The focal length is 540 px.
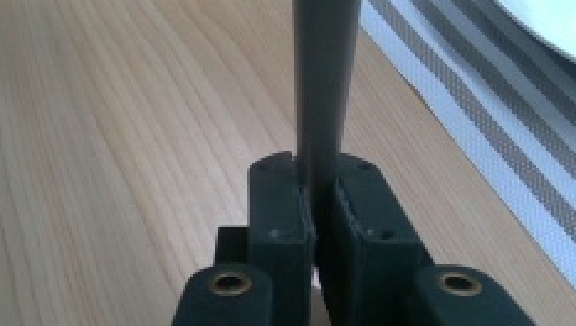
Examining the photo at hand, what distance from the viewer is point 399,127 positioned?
246 millimetres

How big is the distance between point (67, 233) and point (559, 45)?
21.5 cm

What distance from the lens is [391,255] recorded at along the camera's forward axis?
0.075 meters

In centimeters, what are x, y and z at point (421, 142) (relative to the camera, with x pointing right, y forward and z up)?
(5.9, 24.2, 0.9)

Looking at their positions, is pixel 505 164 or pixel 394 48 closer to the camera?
pixel 505 164

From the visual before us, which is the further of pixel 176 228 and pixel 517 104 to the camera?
pixel 517 104

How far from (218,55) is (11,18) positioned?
10.8cm

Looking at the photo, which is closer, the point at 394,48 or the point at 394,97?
the point at 394,97

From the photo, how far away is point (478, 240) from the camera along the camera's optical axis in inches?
8.46

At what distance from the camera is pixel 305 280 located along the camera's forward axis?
76mm

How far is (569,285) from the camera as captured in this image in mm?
208

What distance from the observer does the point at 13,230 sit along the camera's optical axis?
0.196 meters

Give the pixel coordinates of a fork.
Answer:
(327, 20)

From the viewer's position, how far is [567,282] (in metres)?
0.209

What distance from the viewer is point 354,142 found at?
0.781 feet

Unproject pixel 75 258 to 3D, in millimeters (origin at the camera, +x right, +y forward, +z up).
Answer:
(-78, 192, -35)

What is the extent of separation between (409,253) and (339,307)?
0.60 inches

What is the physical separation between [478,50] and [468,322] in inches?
9.59
